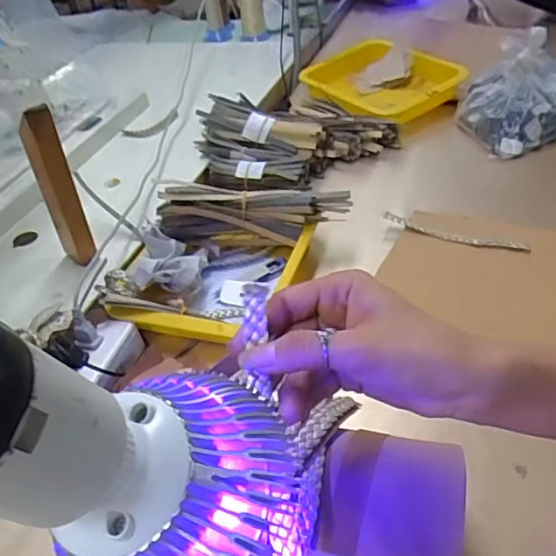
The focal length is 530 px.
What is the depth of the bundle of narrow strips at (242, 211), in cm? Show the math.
Opposite edges: (159, 195), (351, 206)
Real size: about 23.8 cm
Size in the image = sqrt((351 - 159)^2 + (206 - 195)^2) = 192 px
Depth = focal length * real size / size in the image = 530 * 23.8 / 192 = 65.7 cm
